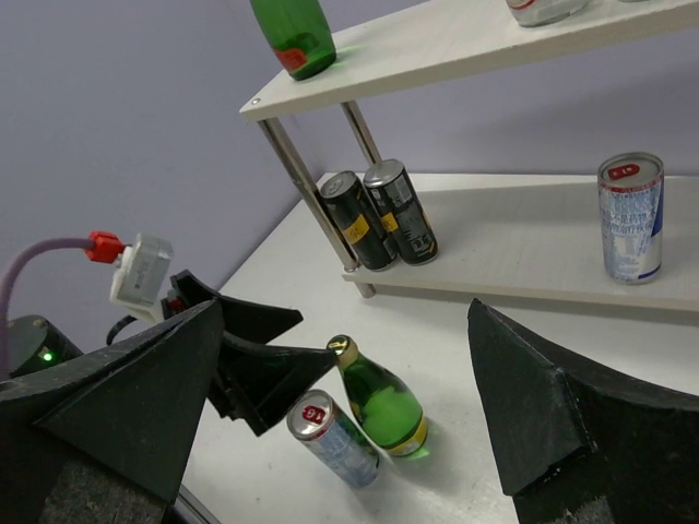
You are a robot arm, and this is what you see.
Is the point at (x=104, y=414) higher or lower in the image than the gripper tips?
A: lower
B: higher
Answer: A
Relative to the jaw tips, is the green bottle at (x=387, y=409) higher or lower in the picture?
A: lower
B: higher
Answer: A
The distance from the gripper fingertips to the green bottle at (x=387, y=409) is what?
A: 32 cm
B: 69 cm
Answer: A
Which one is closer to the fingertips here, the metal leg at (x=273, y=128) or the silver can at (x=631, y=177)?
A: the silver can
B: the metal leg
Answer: A
